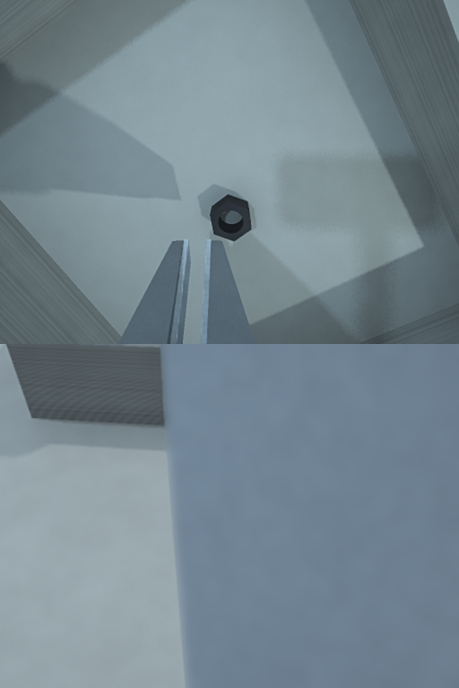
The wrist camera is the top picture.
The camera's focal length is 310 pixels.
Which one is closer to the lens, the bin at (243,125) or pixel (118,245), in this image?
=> bin at (243,125)
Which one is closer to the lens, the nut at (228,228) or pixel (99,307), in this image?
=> nut at (228,228)
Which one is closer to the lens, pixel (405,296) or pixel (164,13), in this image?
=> pixel (164,13)
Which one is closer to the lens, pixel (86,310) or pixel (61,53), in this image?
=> pixel (61,53)
